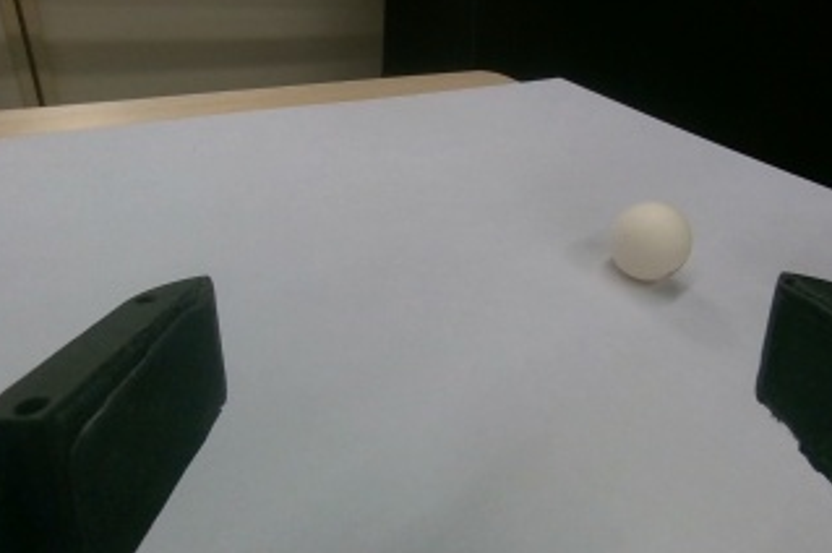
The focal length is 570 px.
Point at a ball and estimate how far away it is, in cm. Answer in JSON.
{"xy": [648, 241], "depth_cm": 27.1}
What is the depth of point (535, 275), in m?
0.282
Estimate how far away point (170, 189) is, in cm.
29.9
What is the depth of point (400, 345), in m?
0.227
